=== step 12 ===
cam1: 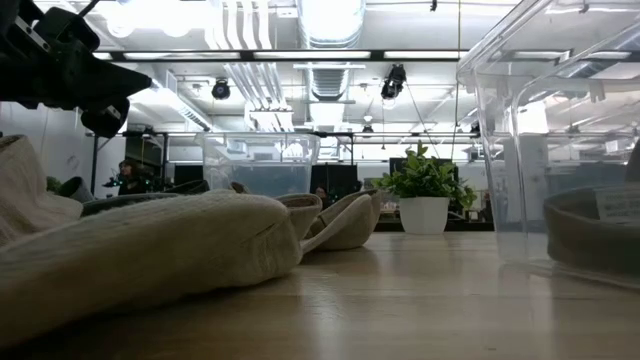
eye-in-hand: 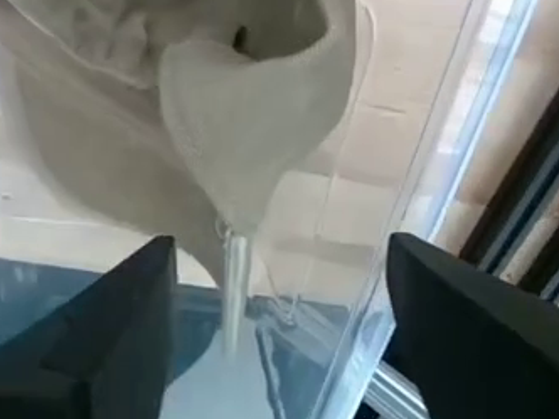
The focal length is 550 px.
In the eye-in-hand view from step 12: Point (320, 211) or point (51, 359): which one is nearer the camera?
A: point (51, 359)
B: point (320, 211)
A
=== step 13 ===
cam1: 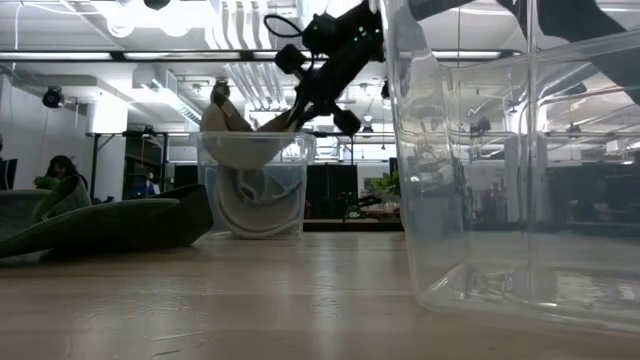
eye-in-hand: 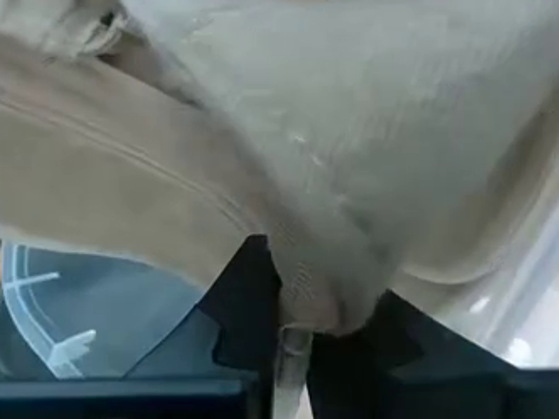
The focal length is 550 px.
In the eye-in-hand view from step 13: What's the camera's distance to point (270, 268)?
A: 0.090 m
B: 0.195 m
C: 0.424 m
A
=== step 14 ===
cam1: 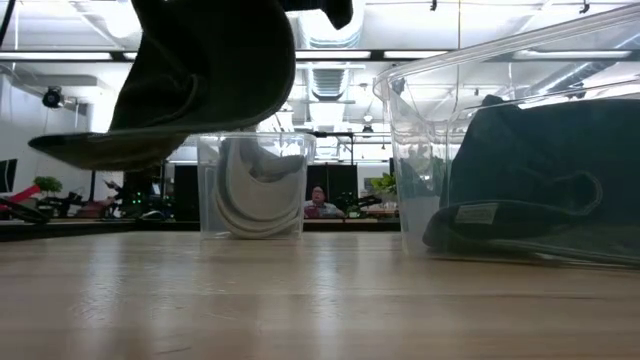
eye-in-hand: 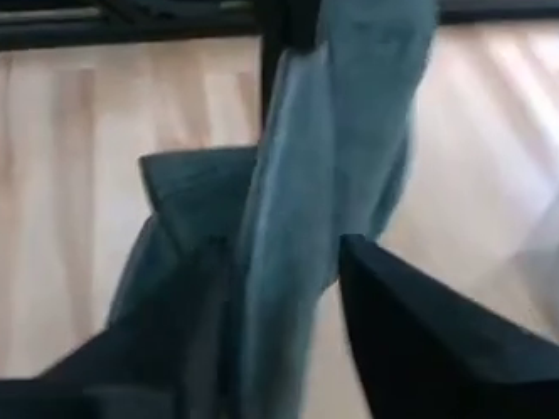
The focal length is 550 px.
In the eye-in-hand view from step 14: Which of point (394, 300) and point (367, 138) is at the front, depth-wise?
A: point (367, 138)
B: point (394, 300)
B
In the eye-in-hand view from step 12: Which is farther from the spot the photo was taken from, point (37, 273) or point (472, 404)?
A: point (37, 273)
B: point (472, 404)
A
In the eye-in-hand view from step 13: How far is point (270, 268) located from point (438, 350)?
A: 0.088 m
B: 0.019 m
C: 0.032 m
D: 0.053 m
C
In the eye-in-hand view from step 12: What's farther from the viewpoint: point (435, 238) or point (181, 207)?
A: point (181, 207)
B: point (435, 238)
B
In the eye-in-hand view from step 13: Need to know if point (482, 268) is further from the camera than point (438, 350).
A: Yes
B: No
A
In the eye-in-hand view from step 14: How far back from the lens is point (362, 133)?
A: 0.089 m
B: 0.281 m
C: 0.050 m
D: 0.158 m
D
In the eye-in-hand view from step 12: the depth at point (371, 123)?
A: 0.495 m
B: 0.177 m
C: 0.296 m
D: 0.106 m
C
